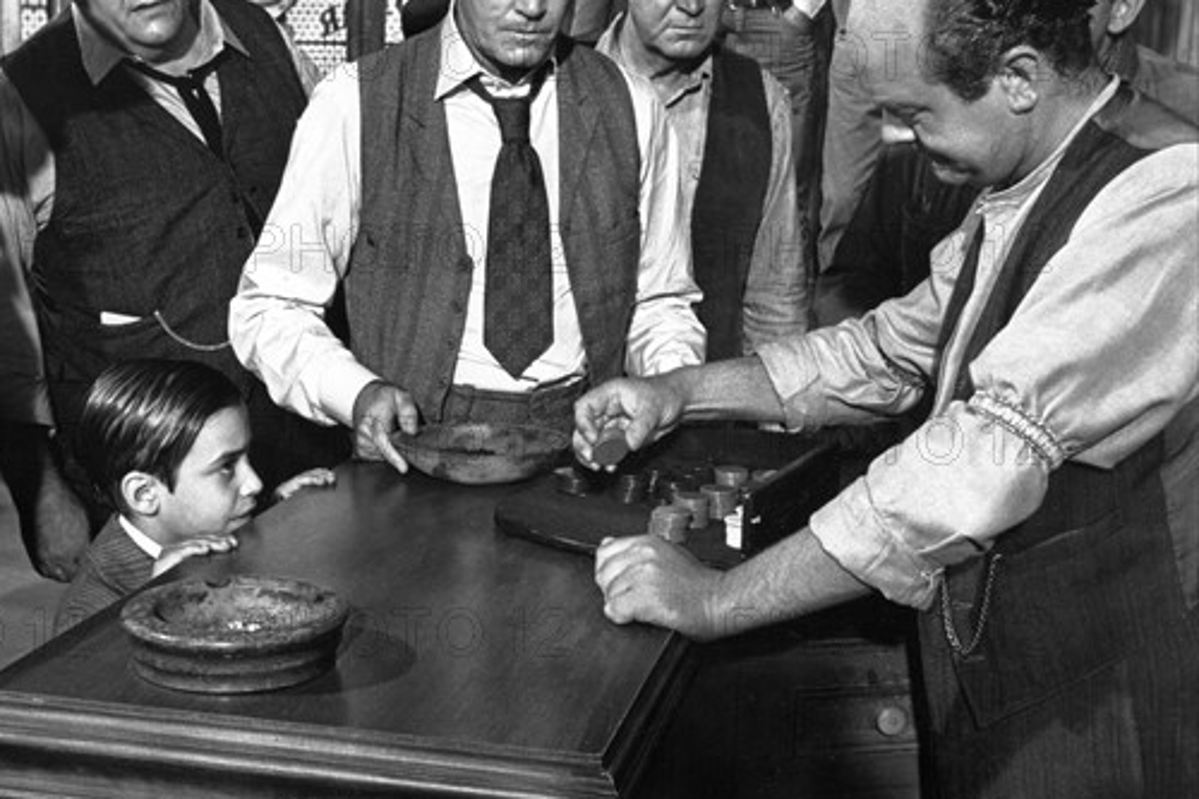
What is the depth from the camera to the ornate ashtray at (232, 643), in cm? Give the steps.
Edges: (121, 623), (346, 623)
Actual span across the line of sight: about 25.9 cm
Span in pixels = 346 - 121 = 225 px
Focal length: about 1580 px
Distance = focal length * actual span / span in pixels = 1580 * 25.9 / 225 = 181.9 cm
